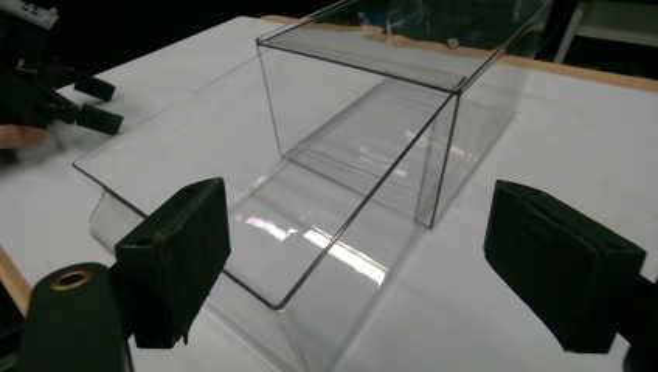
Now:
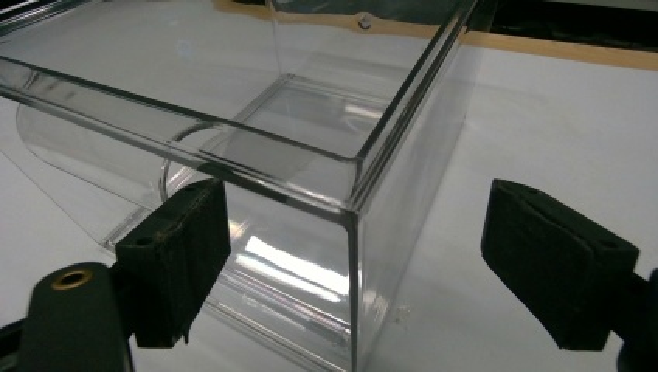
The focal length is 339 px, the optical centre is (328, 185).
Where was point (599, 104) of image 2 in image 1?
[621, 114]
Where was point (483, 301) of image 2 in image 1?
hidden
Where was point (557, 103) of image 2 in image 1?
[588, 110]
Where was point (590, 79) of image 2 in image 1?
[619, 98]
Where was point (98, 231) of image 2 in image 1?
[284, 147]
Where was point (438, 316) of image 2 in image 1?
[483, 210]
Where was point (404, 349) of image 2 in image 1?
[461, 221]
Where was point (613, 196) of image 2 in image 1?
[613, 166]
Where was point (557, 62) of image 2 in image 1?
[595, 85]
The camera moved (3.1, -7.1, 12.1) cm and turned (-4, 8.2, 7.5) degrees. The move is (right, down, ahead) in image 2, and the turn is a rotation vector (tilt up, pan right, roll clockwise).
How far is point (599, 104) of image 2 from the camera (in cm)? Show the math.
Same point in image 1: (621, 114)
Lens distortion: small
Without the rotation = (621, 114) rotated by (4, -8.2, -7.5) degrees = (538, 66)
Disparity in x = 538 - 599 = -61 px
Pixels from centre = 538 - 328 = 210 px
Depth = (focal length · move right - pixels from centre · move ahead) / disparity = (339 · 3.1 - 210 · 12.1) / (-61) = (1050.9 - 2541) / (-61) = -1490.1 / (-61) = 24.4 cm
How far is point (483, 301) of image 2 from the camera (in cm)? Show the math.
Same point in image 1: hidden, so can't triangulate
Estimated depth ≈ 15.4 cm
